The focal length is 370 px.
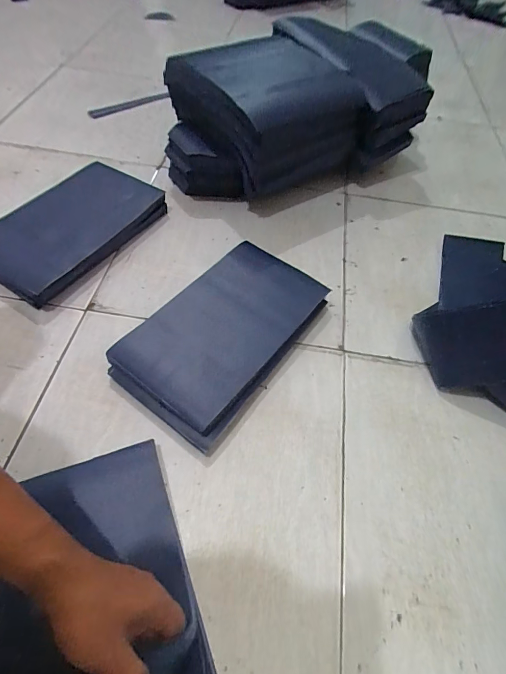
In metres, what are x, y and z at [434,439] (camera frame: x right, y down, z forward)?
(0.240, 0.136, 0.490)

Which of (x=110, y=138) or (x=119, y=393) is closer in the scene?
(x=119, y=393)

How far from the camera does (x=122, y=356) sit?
19.20 inches

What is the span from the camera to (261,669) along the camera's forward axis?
356 mm

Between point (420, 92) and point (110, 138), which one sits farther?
point (110, 138)

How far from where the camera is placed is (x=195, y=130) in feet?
2.106

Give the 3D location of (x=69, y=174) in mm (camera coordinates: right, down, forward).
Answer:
(-359, -318, 722)

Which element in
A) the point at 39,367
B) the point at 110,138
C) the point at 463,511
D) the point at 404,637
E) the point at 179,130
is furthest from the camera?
the point at 110,138

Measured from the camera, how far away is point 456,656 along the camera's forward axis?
0.364 m

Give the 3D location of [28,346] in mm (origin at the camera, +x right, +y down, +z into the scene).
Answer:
(-320, 13, 528)

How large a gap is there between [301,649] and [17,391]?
44.8 centimetres

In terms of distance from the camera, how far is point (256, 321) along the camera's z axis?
532mm

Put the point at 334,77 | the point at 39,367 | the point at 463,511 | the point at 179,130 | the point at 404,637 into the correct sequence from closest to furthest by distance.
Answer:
the point at 404,637, the point at 463,511, the point at 39,367, the point at 334,77, the point at 179,130

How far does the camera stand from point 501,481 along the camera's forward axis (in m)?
0.460

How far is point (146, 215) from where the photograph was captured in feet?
2.198

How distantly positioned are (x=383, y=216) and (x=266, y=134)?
300mm

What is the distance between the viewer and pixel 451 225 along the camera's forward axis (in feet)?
2.335

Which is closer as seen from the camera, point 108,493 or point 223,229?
point 108,493

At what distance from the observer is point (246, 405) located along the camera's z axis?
486mm

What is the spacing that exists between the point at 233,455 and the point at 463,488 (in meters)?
0.287

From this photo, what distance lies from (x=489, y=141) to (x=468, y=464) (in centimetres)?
84.4

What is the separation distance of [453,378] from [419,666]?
0.330m

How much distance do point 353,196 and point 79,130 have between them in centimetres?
65.5
